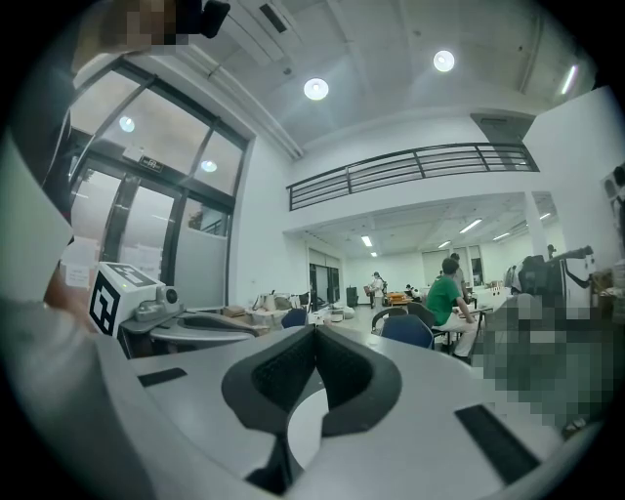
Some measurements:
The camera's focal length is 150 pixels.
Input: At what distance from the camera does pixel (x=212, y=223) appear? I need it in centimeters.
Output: around 241.9cm
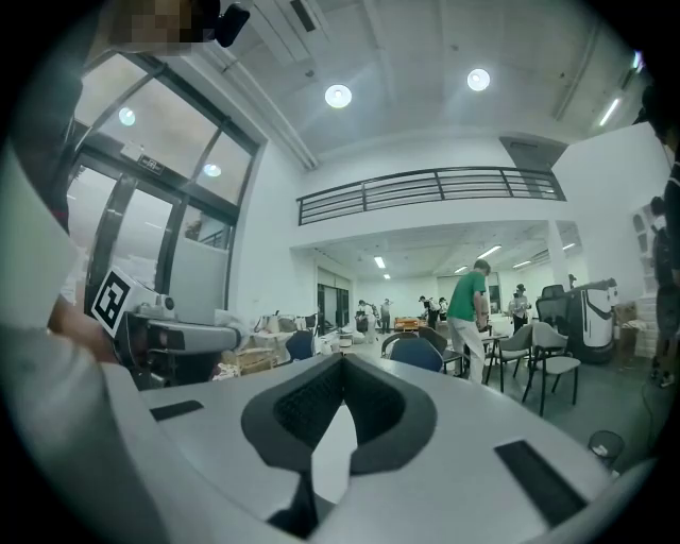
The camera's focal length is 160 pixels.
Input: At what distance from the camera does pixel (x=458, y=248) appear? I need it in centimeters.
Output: around 376.8cm
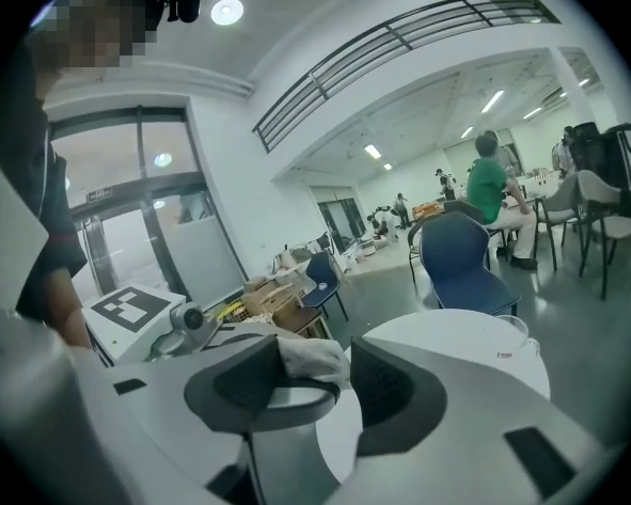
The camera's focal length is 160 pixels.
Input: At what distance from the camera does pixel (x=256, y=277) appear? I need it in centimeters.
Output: around 235.3cm
